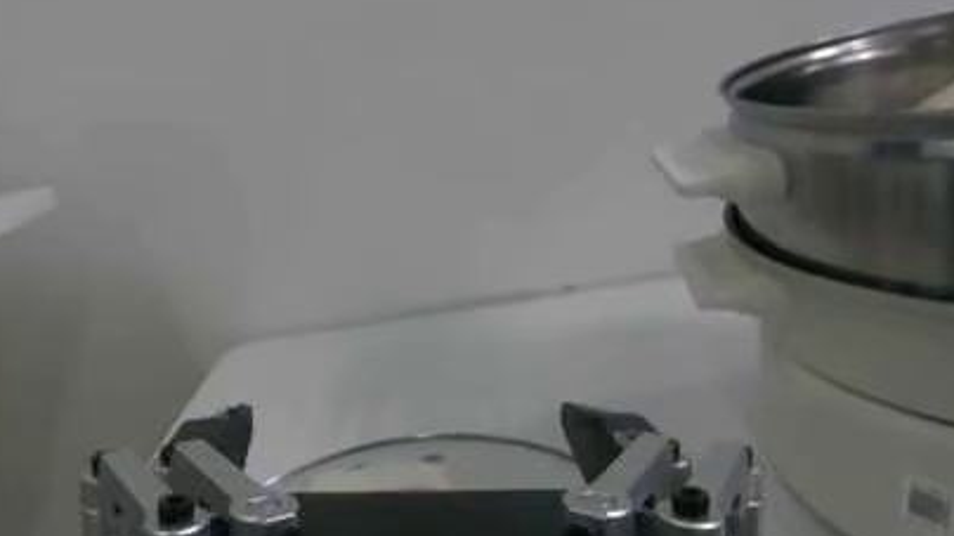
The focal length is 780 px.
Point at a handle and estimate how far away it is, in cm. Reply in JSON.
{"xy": [716, 166], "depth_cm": 36.0}
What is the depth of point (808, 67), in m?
0.464
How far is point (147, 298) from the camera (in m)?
0.805
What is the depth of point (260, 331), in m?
0.801
